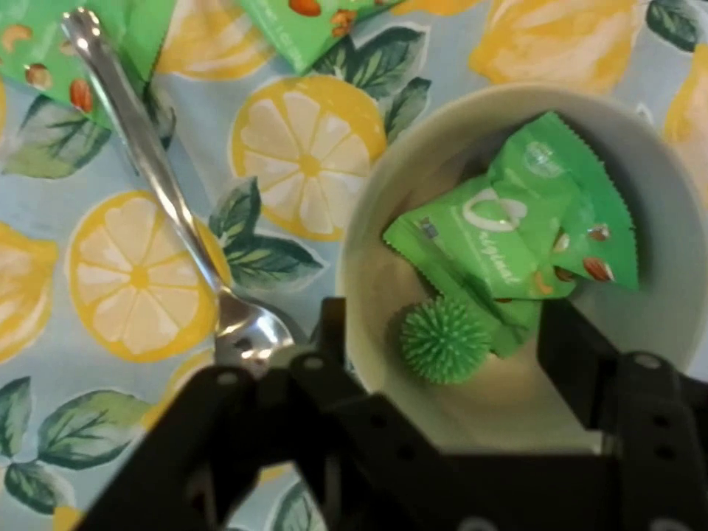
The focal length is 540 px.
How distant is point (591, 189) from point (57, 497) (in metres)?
0.284

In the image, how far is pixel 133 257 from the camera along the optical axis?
0.839 feet

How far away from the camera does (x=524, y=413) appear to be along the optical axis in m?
0.241

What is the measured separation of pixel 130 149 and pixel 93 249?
0.169ft

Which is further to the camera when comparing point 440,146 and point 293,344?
point 293,344

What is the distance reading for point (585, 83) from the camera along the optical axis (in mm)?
263

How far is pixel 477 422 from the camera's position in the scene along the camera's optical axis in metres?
0.238

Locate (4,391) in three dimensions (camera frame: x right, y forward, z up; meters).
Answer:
(-0.166, 0.255, -0.060)

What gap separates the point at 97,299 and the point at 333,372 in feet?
0.591

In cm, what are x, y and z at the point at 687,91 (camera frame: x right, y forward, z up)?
(16.4, 26.7, 8.5)

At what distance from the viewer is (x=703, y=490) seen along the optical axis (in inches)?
3.02

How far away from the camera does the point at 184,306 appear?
260mm

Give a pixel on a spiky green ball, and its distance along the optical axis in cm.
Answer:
[445,341], 24.4 cm

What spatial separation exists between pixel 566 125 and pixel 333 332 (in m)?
0.137

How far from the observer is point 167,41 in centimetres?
24.6

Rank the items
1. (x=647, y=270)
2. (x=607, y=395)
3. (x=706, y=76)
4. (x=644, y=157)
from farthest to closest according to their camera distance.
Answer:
(x=706, y=76), (x=647, y=270), (x=644, y=157), (x=607, y=395)

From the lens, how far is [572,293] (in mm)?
264

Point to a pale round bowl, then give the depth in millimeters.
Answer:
(675, 310), 225 millimeters

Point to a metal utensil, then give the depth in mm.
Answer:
(162,177), 245 mm
